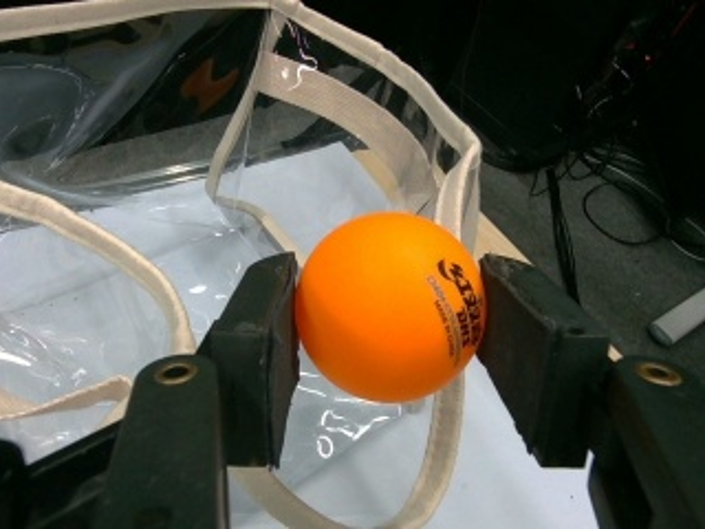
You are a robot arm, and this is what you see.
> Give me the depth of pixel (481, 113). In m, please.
1.621 meters.
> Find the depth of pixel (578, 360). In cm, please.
6.7 centimeters.
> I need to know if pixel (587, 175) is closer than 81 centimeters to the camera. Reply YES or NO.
NO.
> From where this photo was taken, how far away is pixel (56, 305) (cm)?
33.0 centimeters.
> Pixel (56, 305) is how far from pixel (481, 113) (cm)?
153.9 centimeters.
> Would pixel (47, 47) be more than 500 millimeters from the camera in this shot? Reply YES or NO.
NO.
